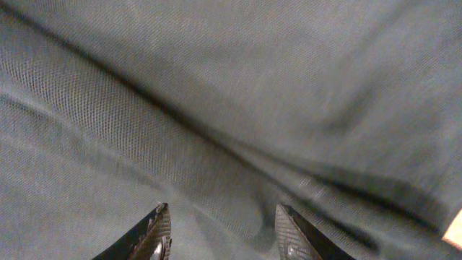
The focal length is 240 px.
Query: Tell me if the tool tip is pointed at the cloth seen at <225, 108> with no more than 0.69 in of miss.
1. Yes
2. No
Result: 2. No
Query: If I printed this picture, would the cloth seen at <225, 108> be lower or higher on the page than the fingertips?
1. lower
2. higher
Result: 2. higher
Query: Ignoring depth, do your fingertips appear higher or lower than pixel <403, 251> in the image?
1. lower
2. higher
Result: 2. higher
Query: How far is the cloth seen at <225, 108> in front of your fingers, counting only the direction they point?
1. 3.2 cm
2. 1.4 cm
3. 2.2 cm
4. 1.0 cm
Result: 1. 3.2 cm
